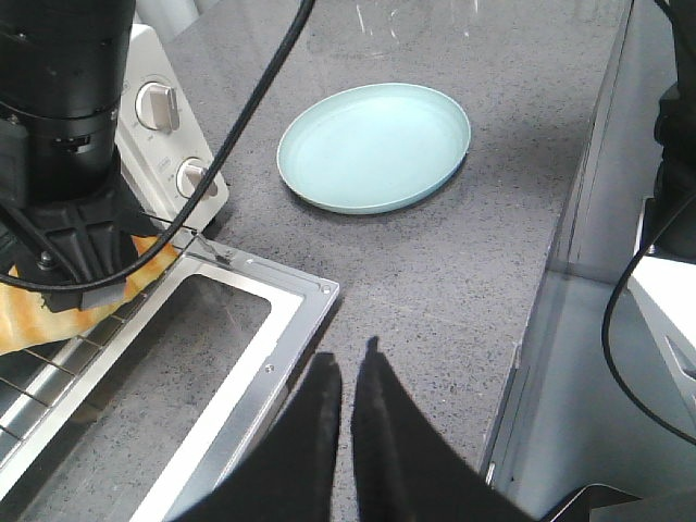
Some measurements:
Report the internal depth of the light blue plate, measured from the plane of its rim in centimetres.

2 cm

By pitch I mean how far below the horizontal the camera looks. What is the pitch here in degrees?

49 deg

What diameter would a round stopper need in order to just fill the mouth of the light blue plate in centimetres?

19 cm

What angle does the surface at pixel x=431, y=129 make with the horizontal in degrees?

14 deg

